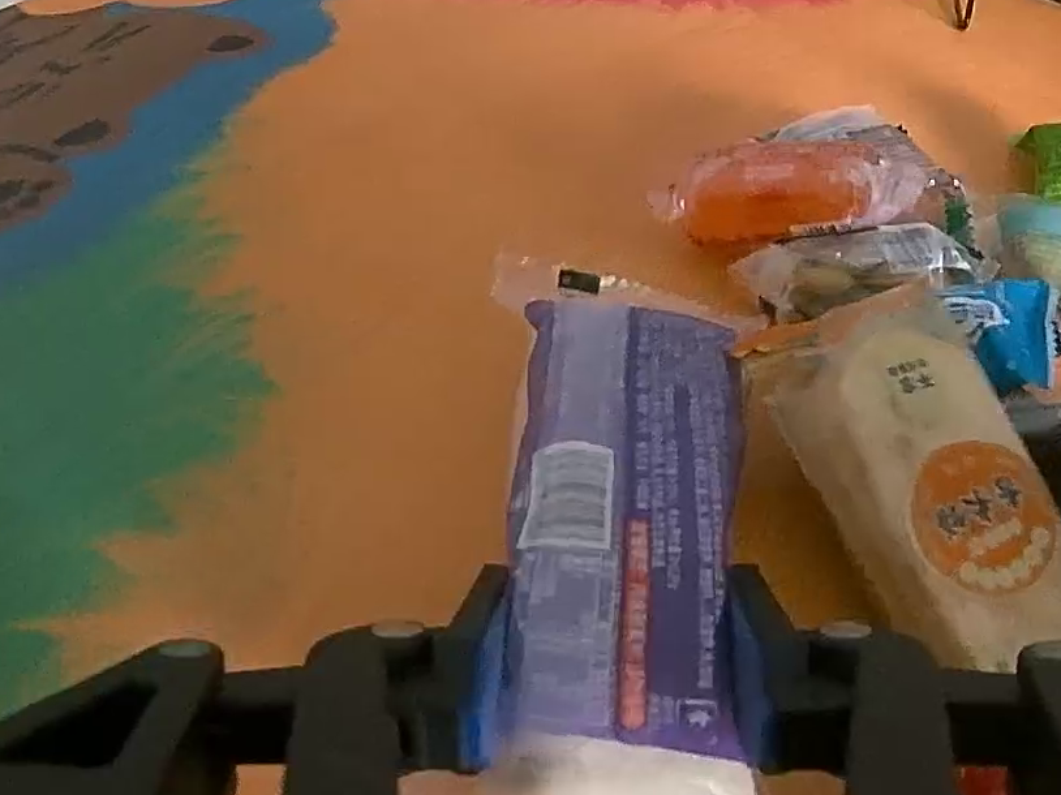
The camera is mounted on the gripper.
Q1. open gripper how much for the long purple pack? Use m. A rough figure will do. Reply in plain English.
A1. To fit around the long purple pack, the fingers should spread 0.03 m.

Q2. Could you estimate how far the long purple pack is from the camera? Use m. A rough figure will do. Reply in plain English.
A2. Measured from the camera, the long purple pack is 0.16 m away.

